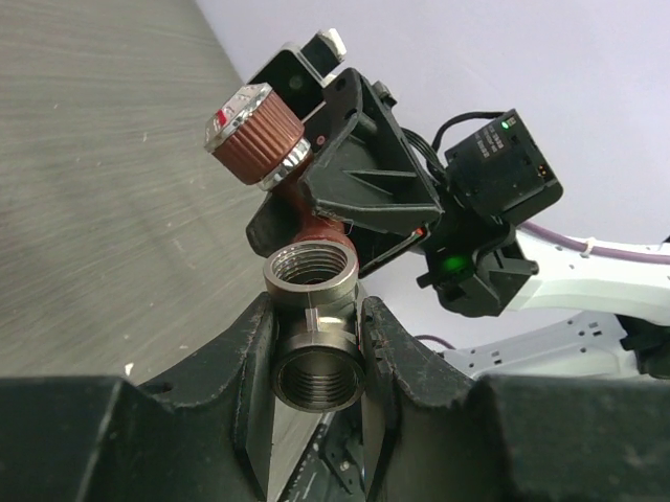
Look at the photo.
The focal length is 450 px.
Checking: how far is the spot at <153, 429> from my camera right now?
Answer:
The distance between the lens and the spot at <153, 429> is 4.5 cm.
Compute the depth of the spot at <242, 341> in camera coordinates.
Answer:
From the look of it, the spot at <242, 341> is 10.1 cm from the camera.
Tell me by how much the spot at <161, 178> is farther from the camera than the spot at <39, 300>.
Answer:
Relative to the spot at <39, 300>, the spot at <161, 178> is further back by 17.7 cm.
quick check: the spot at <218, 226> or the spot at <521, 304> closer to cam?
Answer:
From the camera's viewpoint, the closer of the spot at <218, 226> and the spot at <521, 304> is the spot at <521, 304>.
